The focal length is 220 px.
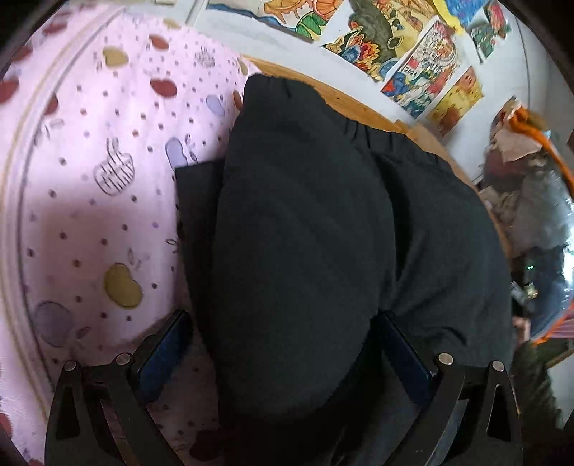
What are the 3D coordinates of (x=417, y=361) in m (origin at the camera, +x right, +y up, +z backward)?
(0.049, -0.041, -0.062)

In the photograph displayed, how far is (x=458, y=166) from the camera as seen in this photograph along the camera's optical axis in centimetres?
51.6

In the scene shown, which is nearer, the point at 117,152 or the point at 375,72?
the point at 117,152

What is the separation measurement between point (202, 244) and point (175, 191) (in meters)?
0.029

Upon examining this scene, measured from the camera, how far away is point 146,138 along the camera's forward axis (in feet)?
0.262

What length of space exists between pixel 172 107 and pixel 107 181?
58 millimetres

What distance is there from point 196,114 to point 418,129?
80.9 cm

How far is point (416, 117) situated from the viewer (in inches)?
24.79

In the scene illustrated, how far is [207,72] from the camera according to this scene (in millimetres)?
115

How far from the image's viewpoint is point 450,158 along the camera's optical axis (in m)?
0.533

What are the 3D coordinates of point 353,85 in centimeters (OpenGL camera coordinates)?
(19.6, 45.8, -47.4)

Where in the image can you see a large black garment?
(305, 222)

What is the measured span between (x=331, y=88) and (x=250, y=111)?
0.439 m

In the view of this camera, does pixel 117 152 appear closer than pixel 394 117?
Yes

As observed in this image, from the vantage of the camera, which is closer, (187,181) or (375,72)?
(187,181)

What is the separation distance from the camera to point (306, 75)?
38.1 cm

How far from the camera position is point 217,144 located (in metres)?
0.123

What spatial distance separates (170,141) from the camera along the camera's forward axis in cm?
9.3

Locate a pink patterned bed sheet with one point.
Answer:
[90, 179]
